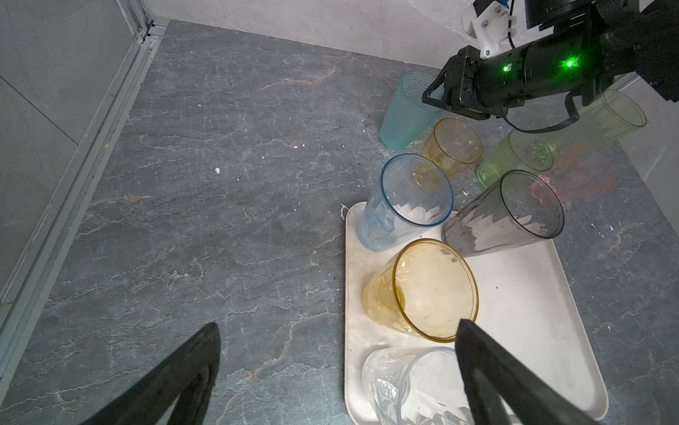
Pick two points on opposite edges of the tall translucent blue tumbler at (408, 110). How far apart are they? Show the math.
Real span ≈ 7.6 cm
Opposite edges: (390, 103), (434, 121)
Span in pixels = √((434 − 390)² + (121 − 103)²) = 48 px
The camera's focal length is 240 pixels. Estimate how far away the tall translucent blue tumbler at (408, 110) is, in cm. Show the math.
Distance = focal length × real span ÷ span in pixels = 240 × 7.6 ÷ 48 = 38.0 cm
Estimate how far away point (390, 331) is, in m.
0.32
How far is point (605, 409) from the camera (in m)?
0.33
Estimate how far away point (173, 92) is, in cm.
41.3
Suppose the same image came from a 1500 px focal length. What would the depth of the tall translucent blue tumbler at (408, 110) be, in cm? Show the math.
Distance = focal length × real span ÷ span in pixels = 1500 × 7.6 ÷ 48 = 237.5 cm
